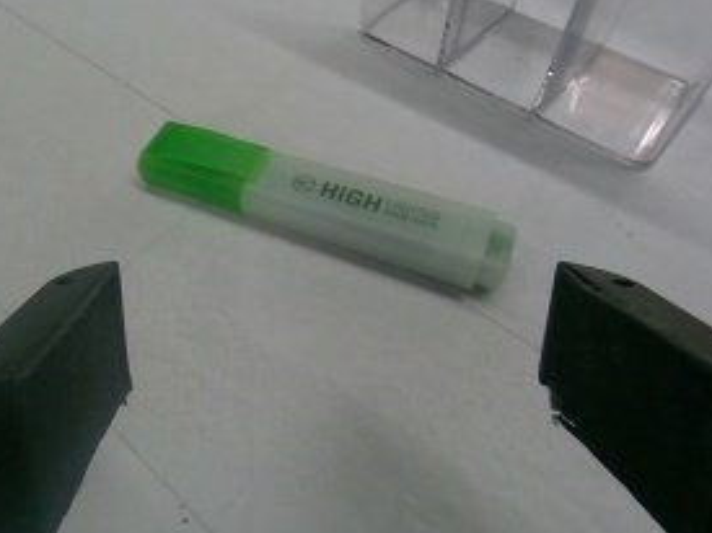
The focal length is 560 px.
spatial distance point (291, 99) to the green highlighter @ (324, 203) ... 6.7 cm.
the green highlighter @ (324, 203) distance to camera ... 17.3 cm.
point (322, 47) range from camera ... 23.9 cm.
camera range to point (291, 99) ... 21.9 cm.
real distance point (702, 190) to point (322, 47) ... 15.0 cm.
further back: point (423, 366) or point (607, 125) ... Point (607, 125).
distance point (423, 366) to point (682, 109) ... 12.3 cm.
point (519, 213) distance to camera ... 19.3 cm.
